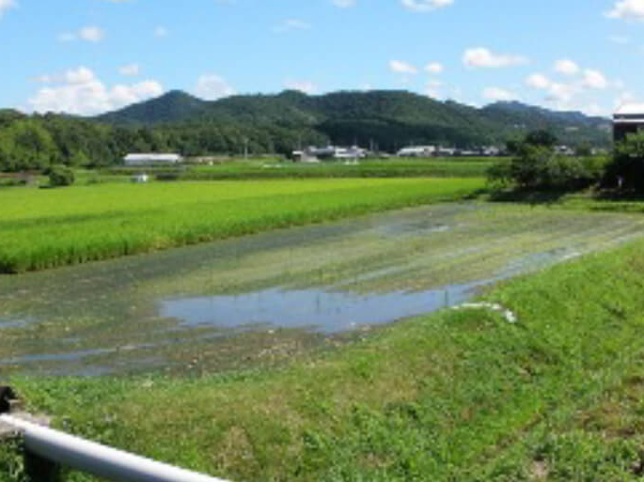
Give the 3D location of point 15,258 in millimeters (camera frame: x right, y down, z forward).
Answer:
(-8109, 473, 21148)

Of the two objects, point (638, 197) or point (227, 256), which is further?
point (638, 197)

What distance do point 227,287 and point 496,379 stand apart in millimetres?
9508

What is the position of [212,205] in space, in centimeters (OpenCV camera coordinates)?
(-498, -162, 3626)

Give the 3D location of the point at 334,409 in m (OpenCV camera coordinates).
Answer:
(0.14, 1.90, 9.04)

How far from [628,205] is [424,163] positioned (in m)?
35.7

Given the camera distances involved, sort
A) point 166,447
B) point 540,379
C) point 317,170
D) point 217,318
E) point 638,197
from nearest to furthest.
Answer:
point 166,447
point 540,379
point 217,318
point 638,197
point 317,170

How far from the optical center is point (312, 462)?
323 inches

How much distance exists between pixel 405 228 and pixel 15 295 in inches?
678

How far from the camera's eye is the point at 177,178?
67.1 m

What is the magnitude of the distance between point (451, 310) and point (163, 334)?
17.0ft

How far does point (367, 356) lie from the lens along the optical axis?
10330mm

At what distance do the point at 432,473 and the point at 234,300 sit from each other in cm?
958

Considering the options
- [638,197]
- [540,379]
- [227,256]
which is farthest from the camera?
[638,197]

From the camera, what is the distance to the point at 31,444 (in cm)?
703

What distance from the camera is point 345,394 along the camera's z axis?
936cm

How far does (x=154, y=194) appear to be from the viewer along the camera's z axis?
4514cm

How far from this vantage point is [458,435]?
9.32 metres

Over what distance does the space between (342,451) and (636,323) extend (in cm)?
791

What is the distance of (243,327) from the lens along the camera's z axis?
14762 millimetres

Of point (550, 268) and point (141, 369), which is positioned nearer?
point (141, 369)

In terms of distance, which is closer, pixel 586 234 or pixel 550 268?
pixel 550 268

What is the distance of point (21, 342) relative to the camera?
13869 mm
